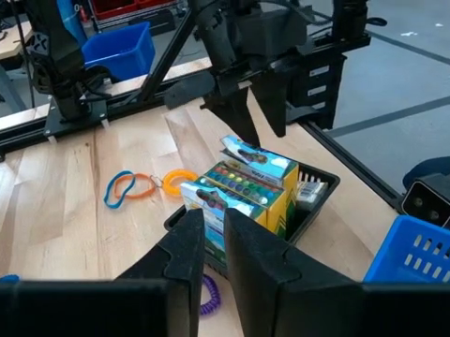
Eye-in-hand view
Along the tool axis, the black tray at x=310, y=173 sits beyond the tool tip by 21.3 centimetres.
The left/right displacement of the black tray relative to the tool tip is 12.3 centimetres to the right.
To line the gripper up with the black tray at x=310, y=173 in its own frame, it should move 12.3 centimetres to the right and 5.9 centimetres down.
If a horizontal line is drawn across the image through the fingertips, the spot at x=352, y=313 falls below it.
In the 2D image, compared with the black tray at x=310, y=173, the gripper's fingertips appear lower.
